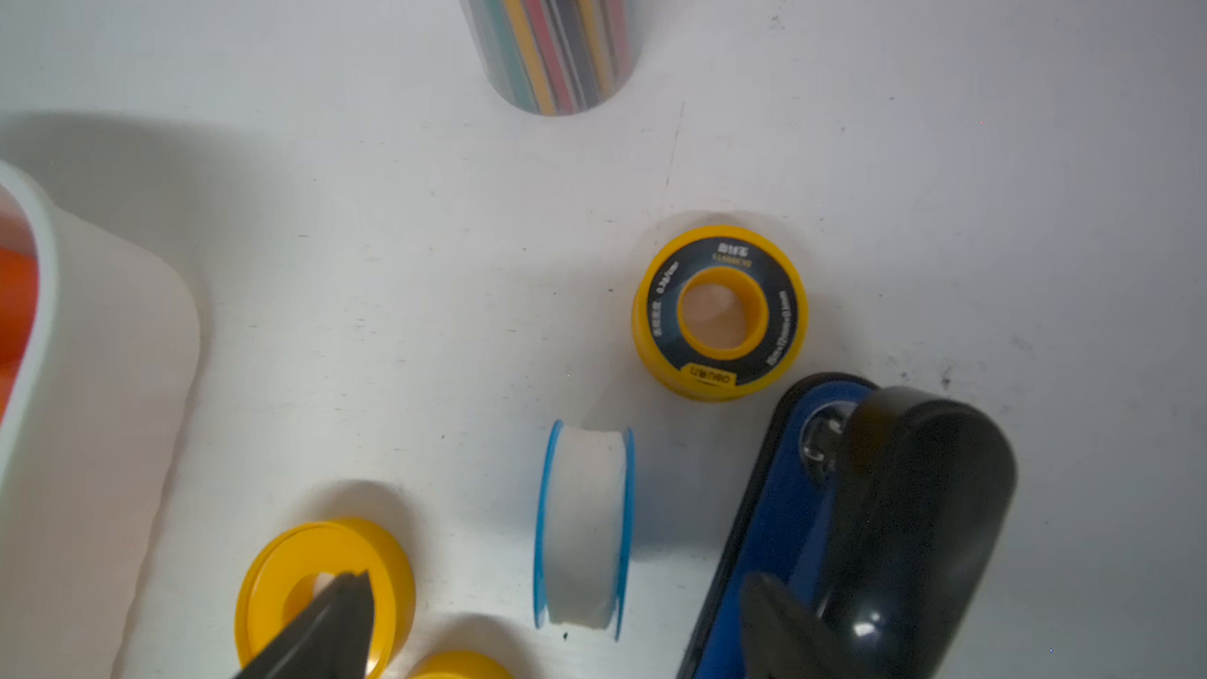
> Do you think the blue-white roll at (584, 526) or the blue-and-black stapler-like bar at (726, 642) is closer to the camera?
the blue-white roll
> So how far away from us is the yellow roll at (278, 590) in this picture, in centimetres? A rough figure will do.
16 cm
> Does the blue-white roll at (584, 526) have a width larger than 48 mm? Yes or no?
no
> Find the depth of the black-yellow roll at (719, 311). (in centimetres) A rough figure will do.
17 cm
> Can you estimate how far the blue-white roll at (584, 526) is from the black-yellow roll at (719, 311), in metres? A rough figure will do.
0.09 m
